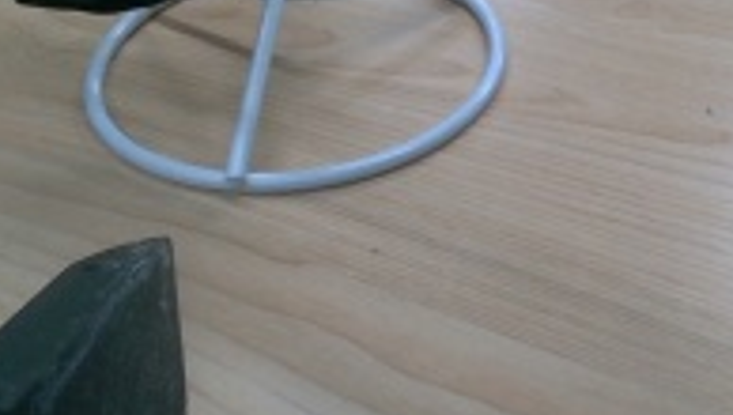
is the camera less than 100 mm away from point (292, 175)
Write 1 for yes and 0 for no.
0
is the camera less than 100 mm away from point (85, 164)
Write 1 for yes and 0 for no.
0
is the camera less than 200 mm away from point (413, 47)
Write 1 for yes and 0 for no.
0
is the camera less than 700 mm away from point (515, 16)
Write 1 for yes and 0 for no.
1
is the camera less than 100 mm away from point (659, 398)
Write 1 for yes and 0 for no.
0
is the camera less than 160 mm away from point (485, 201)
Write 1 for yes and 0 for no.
0
